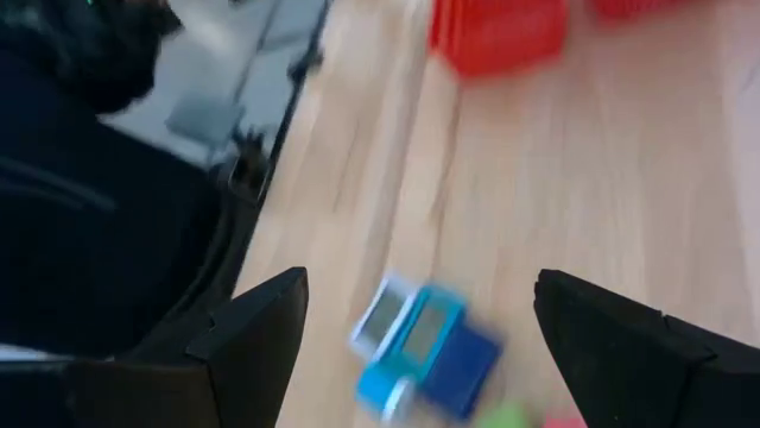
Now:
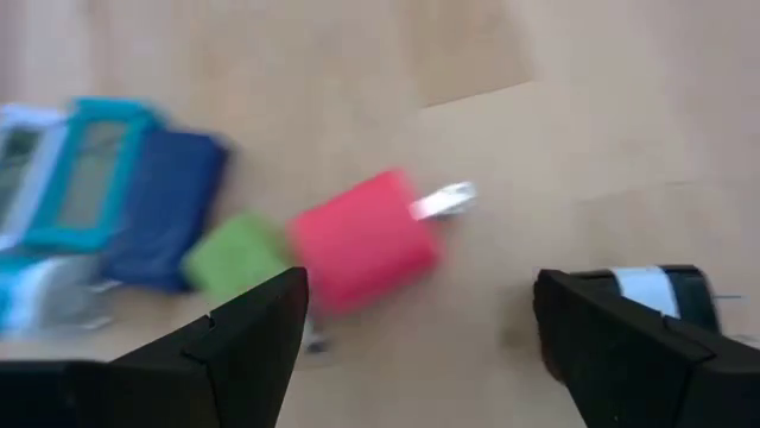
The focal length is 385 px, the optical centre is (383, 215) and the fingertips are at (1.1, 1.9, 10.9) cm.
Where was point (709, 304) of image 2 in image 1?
out of view
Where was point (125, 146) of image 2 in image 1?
[442, 328]
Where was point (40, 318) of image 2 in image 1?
[399, 410]
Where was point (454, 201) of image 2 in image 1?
out of view
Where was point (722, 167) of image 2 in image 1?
out of view
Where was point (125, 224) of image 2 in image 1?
[438, 375]
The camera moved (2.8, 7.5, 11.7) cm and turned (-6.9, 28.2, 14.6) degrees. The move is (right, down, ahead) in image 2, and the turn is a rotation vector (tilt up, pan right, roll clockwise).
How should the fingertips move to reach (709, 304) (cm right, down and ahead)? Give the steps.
Match in image 1: out of view, so can't triangulate
Depth by eye ≈ 9.9 cm
Right of the camera = (x − centre x) × depth / focal length = (709 − 383) × 9.9 / 385 = 8.4 cm
Down from the camera = (y − centre y) × depth / focal length = (304 − 215) × 9.9 / 385 = 2.3 cm
From the fingertips = (right, down, depth) − fingertips = (8.4, 2.3, 9.9) − (1.1, 1.9, 10.9) = (7.3, 0.4, -1.0) cm
Would closing now pinch that exact spot? no
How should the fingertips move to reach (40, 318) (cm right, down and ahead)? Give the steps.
Match in image 1: (399, 410)
Lens distortion: small
Corrected for the turn = (399, 410) rotated by (6.9, -28.2, -14.6) degrees = (250, 381)
Disparity in x = 250 − 40 = 210 px
Pixels from centre = 250 − 383 = -133 px
Depth = (focal length × move right − pixels from centre × move ahead) / disparity = (385 × 2.8 − (-133) × 11.7) / 210 = (1078 − (-1556.1)) / 210 = 2634.1 / 210 = 12.5 cm
Right of the camera ≈ -11.3 cm
Down from the camera ≈ 3.4 cm
From the fingertips = (right, down, depth) − fingertips = (-11.3, 3.4, 12.5) − (1.1, 1.9, 10.9) = (-12.4, 1.5, 1.6) cm
Would closing now pinch that exact spot? no
